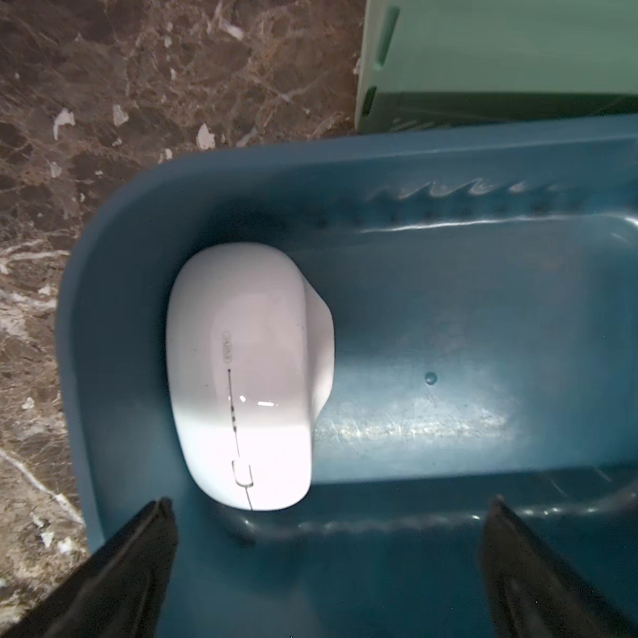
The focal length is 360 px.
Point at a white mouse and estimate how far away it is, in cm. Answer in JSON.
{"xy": [249, 320], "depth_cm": 12.9}
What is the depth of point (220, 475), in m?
0.14
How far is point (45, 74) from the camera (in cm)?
15.0
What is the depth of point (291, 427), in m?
0.14
